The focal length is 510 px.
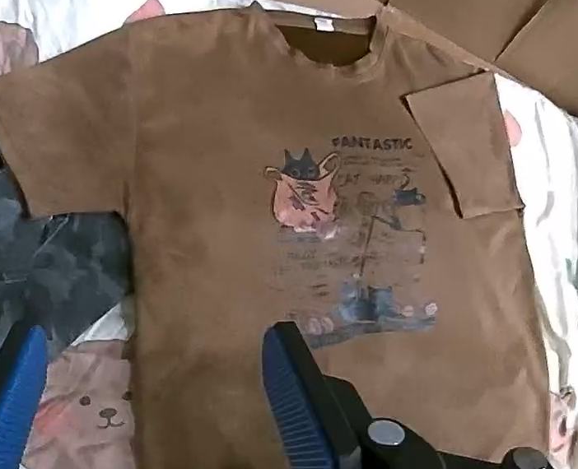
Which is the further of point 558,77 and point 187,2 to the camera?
point 558,77

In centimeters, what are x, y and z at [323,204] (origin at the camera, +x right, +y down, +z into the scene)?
(4.1, -3.4, 58.6)

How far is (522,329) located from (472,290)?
0.098m

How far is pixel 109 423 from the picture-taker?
1.501 feet

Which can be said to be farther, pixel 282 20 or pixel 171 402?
pixel 282 20

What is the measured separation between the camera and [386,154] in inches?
24.87

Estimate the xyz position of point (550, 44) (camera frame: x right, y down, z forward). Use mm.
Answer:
(471, -305, 753)

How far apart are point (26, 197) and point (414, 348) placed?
17.57 inches

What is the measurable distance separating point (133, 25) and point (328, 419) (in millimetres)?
543

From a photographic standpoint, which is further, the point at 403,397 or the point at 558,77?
the point at 558,77

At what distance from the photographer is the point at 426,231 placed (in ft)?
2.025

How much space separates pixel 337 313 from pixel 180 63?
337 millimetres

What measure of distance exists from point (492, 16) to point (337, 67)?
335 millimetres

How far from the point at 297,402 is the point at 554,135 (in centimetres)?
80.3

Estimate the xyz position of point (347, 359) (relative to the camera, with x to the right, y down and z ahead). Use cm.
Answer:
(6.7, 13.5, 54.5)

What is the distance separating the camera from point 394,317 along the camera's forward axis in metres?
0.575

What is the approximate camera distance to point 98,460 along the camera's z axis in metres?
0.443

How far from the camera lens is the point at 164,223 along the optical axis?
1.671 ft

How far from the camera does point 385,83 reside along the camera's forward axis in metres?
0.672

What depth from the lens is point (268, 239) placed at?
1.815 ft

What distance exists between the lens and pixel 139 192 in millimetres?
503
